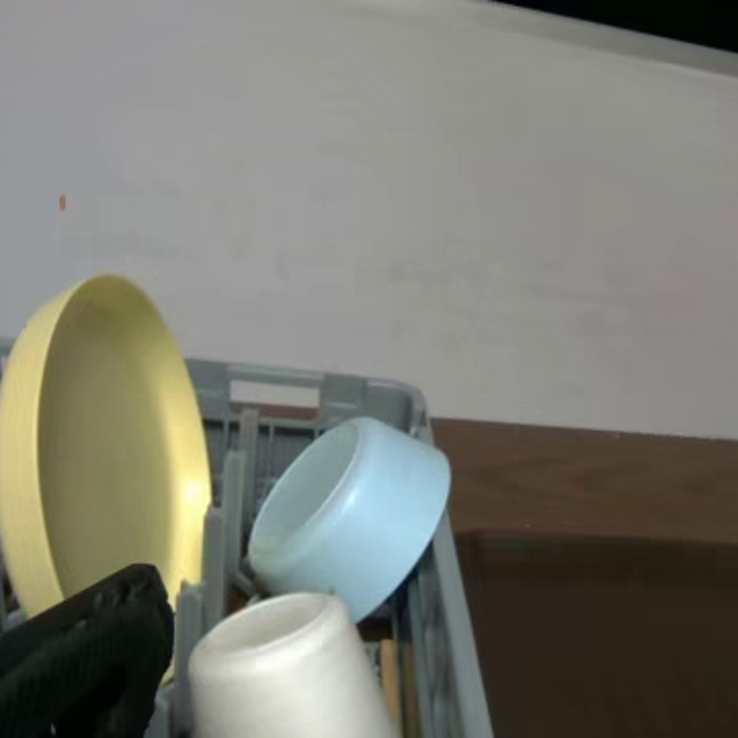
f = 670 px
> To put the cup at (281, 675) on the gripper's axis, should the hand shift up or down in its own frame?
Down.
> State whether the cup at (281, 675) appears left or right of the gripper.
Left.
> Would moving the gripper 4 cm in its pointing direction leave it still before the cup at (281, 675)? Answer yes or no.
Yes.
